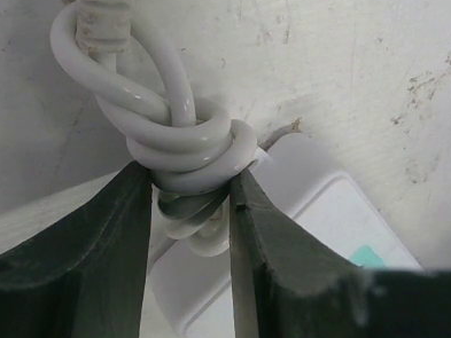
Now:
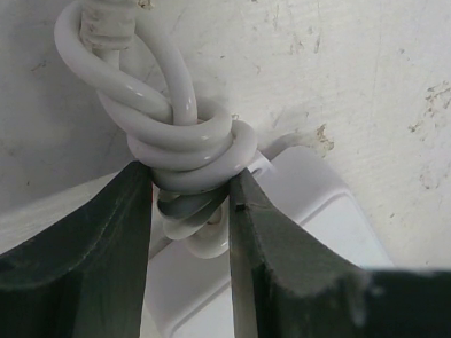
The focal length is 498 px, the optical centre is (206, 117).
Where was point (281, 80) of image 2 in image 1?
[249, 73]
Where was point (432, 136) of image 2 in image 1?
[417, 129]
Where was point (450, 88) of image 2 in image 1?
[434, 78]
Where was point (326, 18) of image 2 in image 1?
[295, 7]
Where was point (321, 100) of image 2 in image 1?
[295, 93]
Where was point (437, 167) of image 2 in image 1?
[424, 161]
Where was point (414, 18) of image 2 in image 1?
[392, 6]
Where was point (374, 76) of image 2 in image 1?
[351, 67]
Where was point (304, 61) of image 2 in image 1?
[273, 52]
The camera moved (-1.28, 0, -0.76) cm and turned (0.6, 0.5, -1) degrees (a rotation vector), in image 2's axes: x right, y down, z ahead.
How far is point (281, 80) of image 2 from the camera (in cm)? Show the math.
Match in image 1: (249, 73)
Lens distortion: small
With the camera's turn undone = (249, 73) rotated by (-0.6, -0.5, 1) degrees = (245, 79)
Parallax in x = 245 − 281 = -36 px
Pixels from centre = 245 − 206 = 39 px
Depth = (focal length × move right − pixels from centre × move ahead) / parallax = (498 × (-1.28) − 39 × (-0.76)) / (-36) = (-637.44 − (-29.64)) / (-36) = -607.8 / (-36) = 16.9 cm
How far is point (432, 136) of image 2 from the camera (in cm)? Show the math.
Match in image 1: (417, 129)
Lens distortion: small
With the camera's turn undone = (417, 129) rotated by (-0.6, -0.5, 1) degrees = (412, 138)
Parallax in x = 412 − 432 = -20 px
Pixels from centre = 412 − 206 = 206 px
Depth = (focal length × move right − pixels from centre × move ahead) / parallax = (498 × (-1.28) − 206 × (-0.76)) / (-20) = (-637.44 − (-156.56)) / (-20) = -480.88 / (-20) = 24.0 cm
